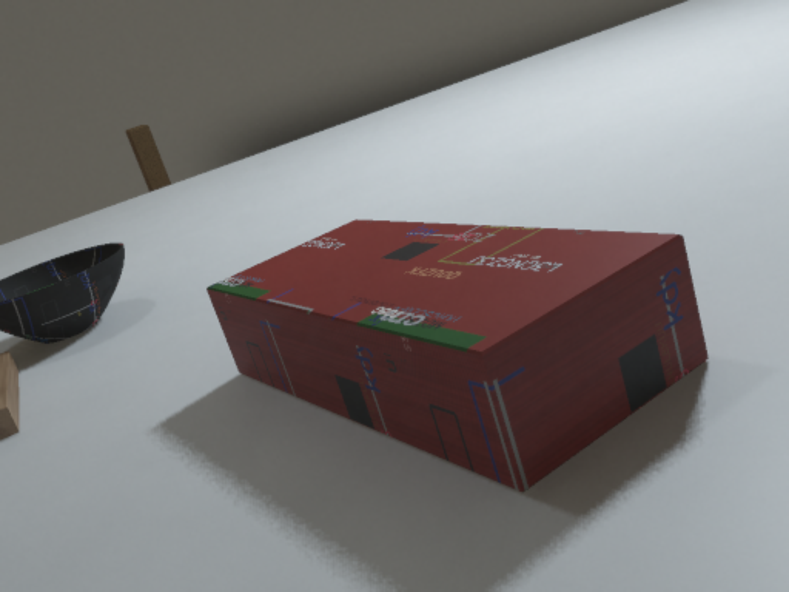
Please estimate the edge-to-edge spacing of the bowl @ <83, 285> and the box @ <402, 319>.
18.2 centimeters.

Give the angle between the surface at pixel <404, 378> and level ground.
90 degrees.

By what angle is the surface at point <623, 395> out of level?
90 degrees.

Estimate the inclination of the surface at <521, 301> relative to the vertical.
90 degrees.

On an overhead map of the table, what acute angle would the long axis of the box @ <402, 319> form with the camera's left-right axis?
55 degrees.

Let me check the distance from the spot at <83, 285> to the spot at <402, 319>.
33.6 centimeters.

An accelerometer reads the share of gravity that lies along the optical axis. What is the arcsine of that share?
17 degrees.

